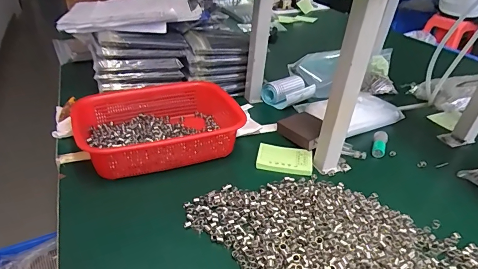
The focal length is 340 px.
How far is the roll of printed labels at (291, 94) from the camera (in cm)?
80.6
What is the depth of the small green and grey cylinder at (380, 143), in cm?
64.4
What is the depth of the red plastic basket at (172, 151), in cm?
62.0
